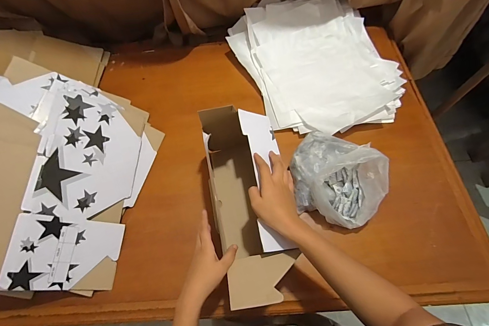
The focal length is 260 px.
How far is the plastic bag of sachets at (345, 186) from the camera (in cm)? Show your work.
Opposite edges: (289, 168), (388, 168)
Actual size ≈ 21.5 cm
Size in pixels = 388 - 289 = 99 px
Depth = focal length × actual size / size in pixels = 260 × 21.5 / 99 = 56.5 cm
